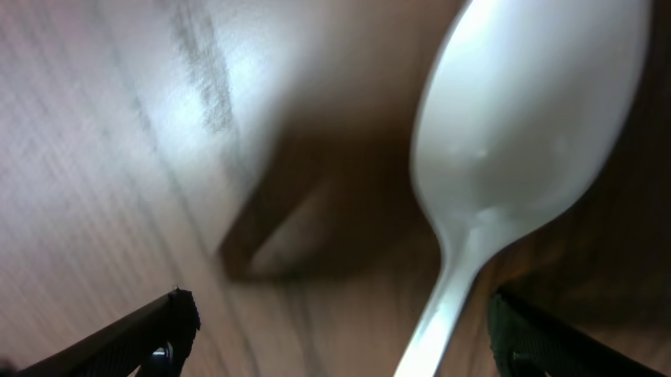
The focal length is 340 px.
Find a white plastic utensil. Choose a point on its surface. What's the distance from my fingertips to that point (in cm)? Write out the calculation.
Where the fingertips would meet: at (334, 309), depth ≈ 9.5 cm
White plastic utensil: at (532, 87), depth ≈ 6.3 cm
Ahead = object depth - fingertip depth = 6.3 - 9.5 = -3.2 cm
Right of the fingertips ≈ 3.7 cm
Down from the fingertips ≈ -5.3 cm
Distance = sqrt(ahead^2 + right^2 + down^2) = sqrt((-3.2)^2 + 3.7^2 + (-5.3)^2) = 7.2 cm
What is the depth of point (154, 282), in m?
0.111
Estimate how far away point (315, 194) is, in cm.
8.5
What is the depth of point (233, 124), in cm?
7.8
